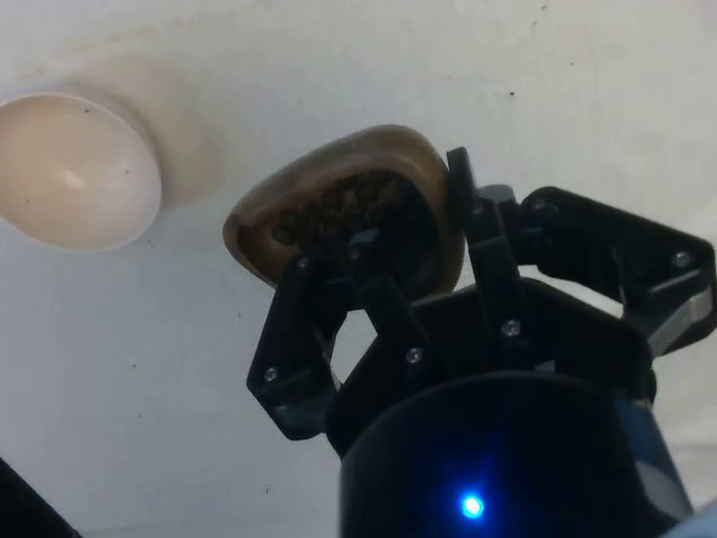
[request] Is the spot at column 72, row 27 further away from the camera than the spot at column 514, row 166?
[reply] No.
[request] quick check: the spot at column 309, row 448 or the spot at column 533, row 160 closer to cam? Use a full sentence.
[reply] Between the spot at column 309, row 448 and the spot at column 533, row 160, the one that comes first in depth is the spot at column 533, row 160.
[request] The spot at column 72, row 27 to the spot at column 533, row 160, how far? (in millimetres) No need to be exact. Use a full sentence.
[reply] The direct distance between the spot at column 72, row 27 and the spot at column 533, row 160 works out to 338 millimeters.
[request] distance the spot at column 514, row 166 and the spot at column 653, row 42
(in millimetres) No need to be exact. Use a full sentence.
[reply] A straight line from the spot at column 514, row 166 to the spot at column 653, row 42 would be 125 millimeters long.
